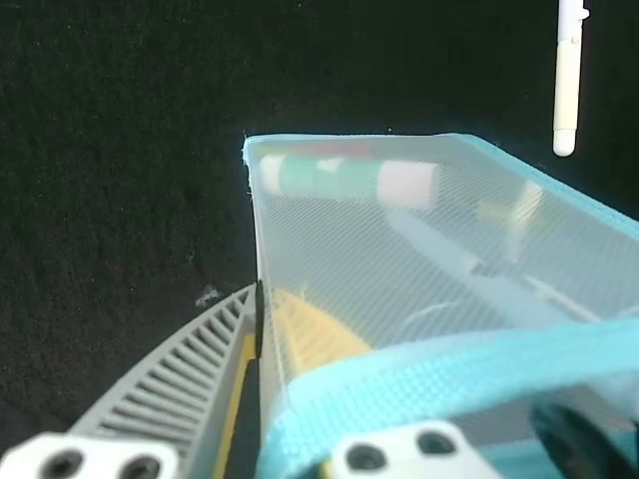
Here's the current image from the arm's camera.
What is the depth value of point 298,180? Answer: 23.1 cm
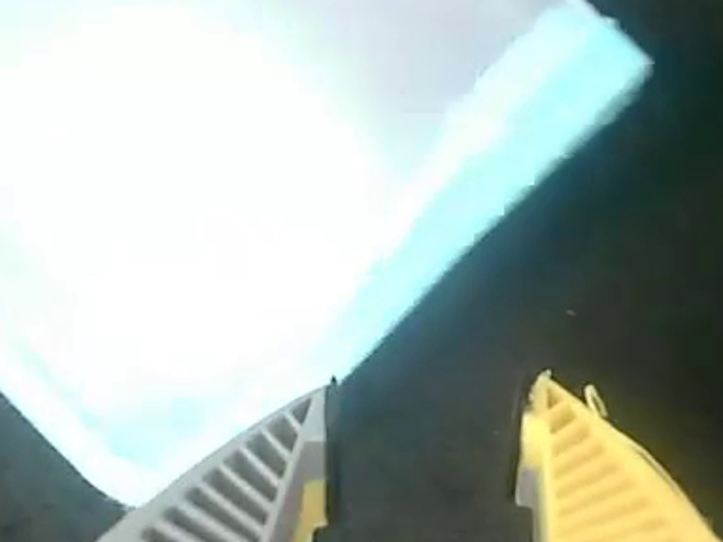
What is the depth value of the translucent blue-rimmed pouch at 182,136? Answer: 19.1 cm
